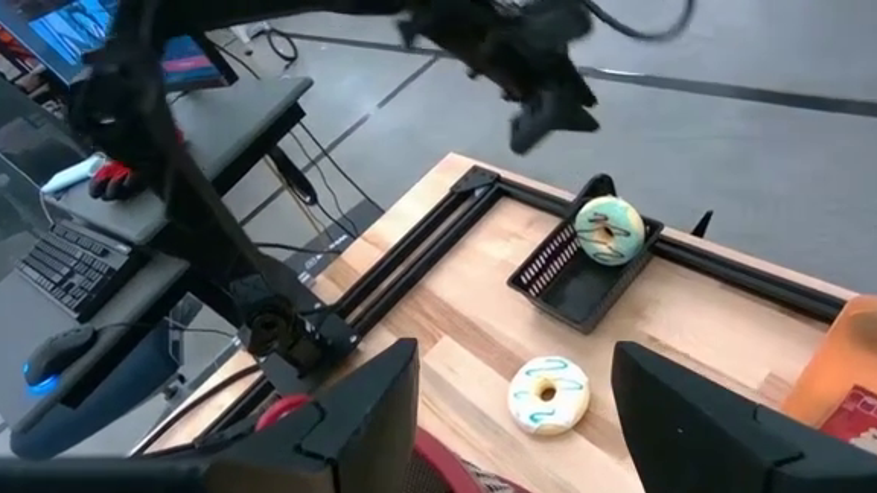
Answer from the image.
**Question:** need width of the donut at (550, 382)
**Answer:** The true width of the donut at (550, 382) is 85 millimetres.

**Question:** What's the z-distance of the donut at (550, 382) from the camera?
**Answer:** The z-distance from the camera to the donut at (550, 382) is 520 millimetres.

